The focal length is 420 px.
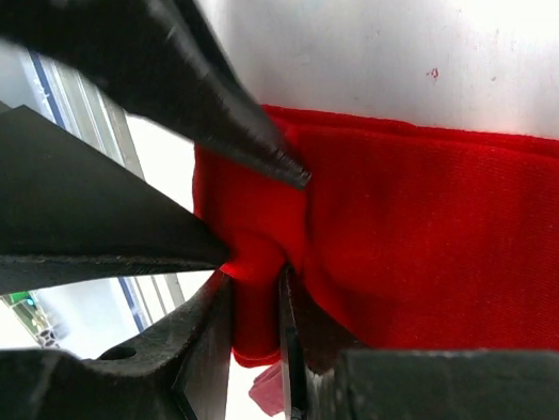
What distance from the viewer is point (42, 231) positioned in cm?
7.7

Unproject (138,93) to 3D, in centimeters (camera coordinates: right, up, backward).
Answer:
(-2.2, 1.8, -6.4)

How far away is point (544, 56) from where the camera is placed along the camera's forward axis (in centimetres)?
7.9

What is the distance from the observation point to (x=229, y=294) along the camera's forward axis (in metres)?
0.112

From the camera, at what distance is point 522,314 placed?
97mm

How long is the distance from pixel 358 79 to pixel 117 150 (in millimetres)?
157

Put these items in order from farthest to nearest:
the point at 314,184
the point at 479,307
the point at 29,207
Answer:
the point at 314,184, the point at 479,307, the point at 29,207

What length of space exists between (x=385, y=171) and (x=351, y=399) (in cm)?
8.2

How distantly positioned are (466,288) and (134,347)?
0.078 meters

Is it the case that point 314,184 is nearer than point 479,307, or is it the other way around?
point 479,307

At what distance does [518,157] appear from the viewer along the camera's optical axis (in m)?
0.086

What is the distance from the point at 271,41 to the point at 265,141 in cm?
4.6

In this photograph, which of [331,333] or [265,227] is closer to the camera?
[331,333]

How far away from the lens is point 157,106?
0.068 metres

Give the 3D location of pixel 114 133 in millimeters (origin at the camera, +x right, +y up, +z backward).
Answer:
(-87, 41, -221)

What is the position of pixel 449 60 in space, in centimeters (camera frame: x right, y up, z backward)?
(3.7, 3.2, -9.1)

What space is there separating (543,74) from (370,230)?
0.054 m

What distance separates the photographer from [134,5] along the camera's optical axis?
54mm

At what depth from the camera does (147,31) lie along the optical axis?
5.8 centimetres

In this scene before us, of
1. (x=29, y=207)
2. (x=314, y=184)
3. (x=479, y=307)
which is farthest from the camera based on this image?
(x=314, y=184)

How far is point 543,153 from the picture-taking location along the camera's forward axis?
3.31 inches

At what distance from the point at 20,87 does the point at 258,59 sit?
0.237 metres
